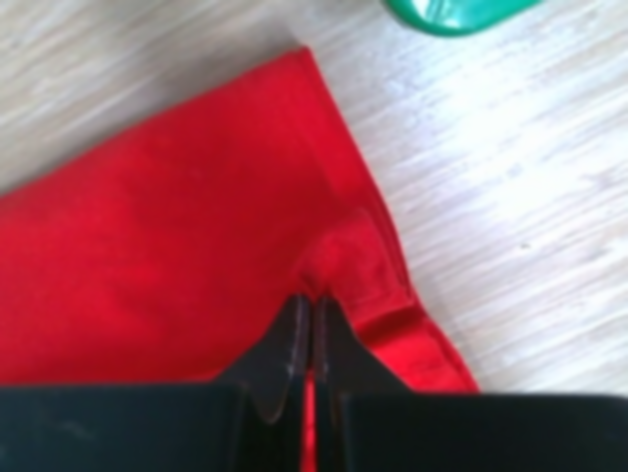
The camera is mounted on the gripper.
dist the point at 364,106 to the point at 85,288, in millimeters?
128 mm

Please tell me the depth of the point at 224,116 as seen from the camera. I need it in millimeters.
182 mm

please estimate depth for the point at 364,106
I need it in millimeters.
188 mm

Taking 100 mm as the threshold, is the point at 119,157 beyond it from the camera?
yes

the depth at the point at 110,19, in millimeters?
172 mm

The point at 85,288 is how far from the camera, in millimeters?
208 mm

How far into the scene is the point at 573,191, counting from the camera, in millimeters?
206 mm

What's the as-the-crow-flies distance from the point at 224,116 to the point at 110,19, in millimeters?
47 mm

